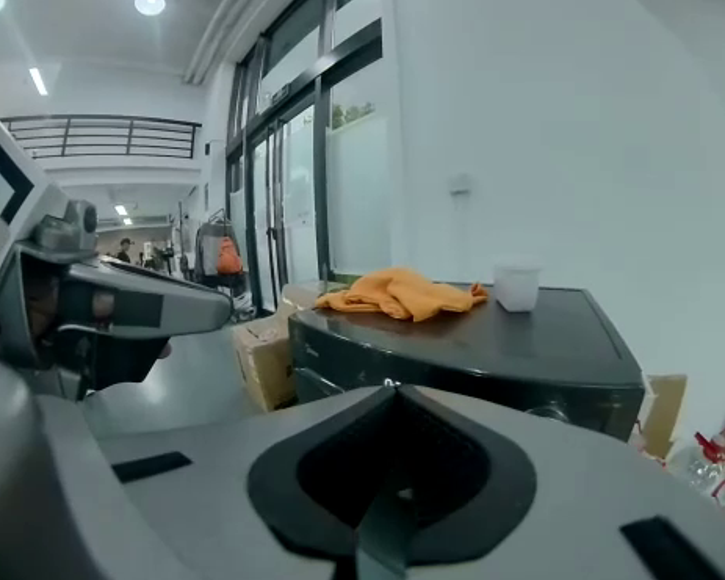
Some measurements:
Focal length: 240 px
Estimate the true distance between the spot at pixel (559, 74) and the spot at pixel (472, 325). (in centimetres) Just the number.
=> 104.8
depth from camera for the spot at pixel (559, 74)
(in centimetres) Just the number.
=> 49.8
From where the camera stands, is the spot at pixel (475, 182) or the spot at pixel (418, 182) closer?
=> spot at pixel (475, 182)
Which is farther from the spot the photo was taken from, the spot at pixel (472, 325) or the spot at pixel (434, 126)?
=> spot at pixel (434, 126)
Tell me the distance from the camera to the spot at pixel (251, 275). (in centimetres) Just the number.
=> 323.5
